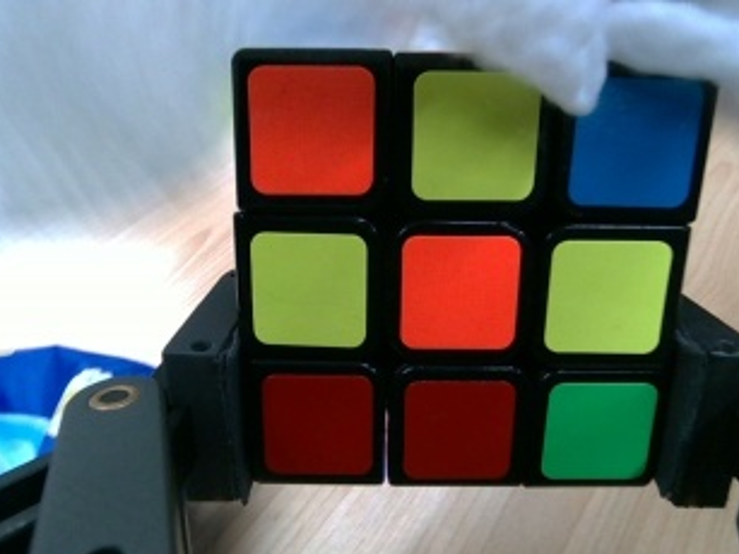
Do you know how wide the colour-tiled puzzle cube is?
Approximately 6 centimeters.
